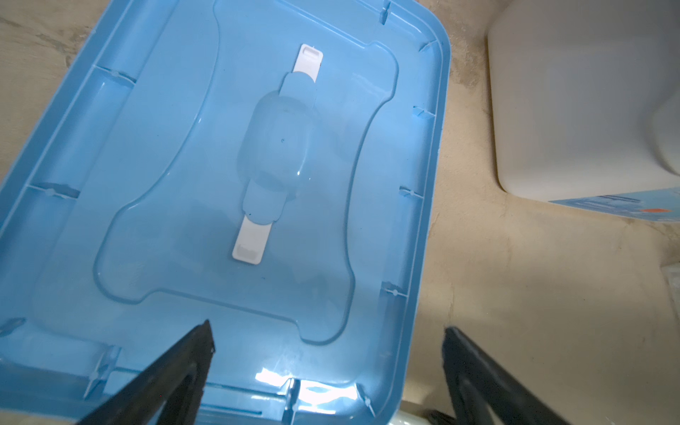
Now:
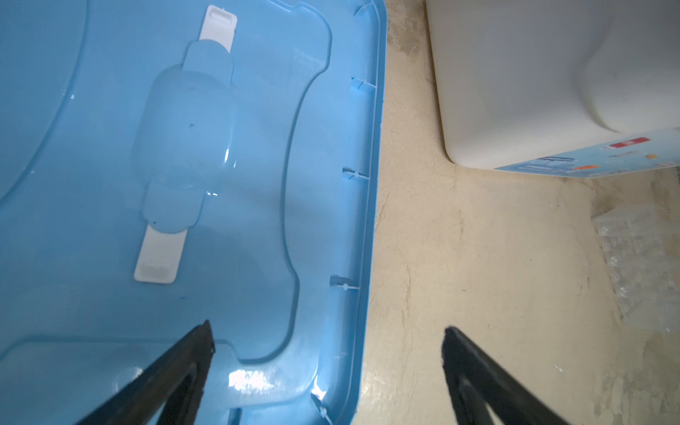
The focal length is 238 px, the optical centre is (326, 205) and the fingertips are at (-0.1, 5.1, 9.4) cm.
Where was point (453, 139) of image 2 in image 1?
[506, 168]
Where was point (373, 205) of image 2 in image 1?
[426, 223]
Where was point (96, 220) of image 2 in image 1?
[210, 206]
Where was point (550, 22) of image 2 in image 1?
[618, 70]
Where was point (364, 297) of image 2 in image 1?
[412, 304]
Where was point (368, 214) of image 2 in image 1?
[421, 230]
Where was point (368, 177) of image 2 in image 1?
[423, 196]
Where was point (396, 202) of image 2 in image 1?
[446, 222]
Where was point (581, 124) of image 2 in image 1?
[647, 169]
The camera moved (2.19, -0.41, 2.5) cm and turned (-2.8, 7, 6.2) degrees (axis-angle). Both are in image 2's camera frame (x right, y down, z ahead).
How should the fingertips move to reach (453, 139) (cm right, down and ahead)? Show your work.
Match in image 1: (506, 168)
Lens distortion: small
Without the rotation = (506, 168) rotated by (2.8, -7, -6.2) degrees = (460, 143)
Shift in x = 460 - 453 = 7 px, too small to triangulate
Estimated depth ≈ 21.6 cm
Right of the camera ≈ 11.5 cm
Down from the camera ≈ -5.7 cm
From the fingertips = (right, down, depth) - fingertips = (11.5, -5.7, 21.6) - (-0.1, 5.1, 9.4) = (11.6, -10.8, 12.2) cm
If I closed now, would that point be between the fingertips? no
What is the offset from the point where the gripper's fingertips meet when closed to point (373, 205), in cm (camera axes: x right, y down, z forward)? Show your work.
Match in image 1: (426, 223)
Lens distortion: small
Without the rotation = (426, 223) rotated by (2.8, -7, -6.2) degrees = (394, 202)
Shift in x = 394 - 373 = 21 px
Pixels from centre = 394 - 326 = 68 px
Depth = (focal length · move right - pixels from centre · move ahead) / shift = (238 · 2.19 - 68 · 2.5) / 21 = (521.22 - 170) / 21 = 351.22 / 21 = 16.7 cm
Right of the camera = (x - centre x) · depth / focal length = (373 - 326) · 16.7 / 238 = 3.3 cm
Down from the camera = (y - centre y) · depth / focal length = (205 - 205) · 16.7 / 238 = 0.0 cm
From the fingertips = (right, down, depth) - fingertips = (3.3, 0.0, 16.7) - (-0.1, 5.1, 9.4) = (3.4, -5.1, 7.3) cm
If I closed now, would that point be between the fingertips? no
